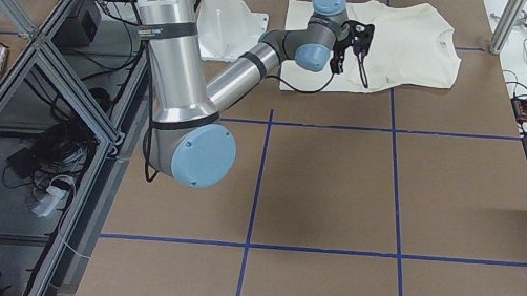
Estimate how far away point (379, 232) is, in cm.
104.6
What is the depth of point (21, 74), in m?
1.472
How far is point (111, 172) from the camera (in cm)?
210.5
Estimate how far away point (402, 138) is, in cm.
122.3
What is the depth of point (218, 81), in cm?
87.7
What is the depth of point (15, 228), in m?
1.804
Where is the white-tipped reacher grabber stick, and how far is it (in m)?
(523, 18), 1.696 m
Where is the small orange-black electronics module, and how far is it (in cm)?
(522, 108), 137.8 cm
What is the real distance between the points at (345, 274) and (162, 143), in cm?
57.0
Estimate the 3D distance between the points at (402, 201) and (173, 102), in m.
0.694
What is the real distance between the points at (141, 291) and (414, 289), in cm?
67.4
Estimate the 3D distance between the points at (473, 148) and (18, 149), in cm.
223.3
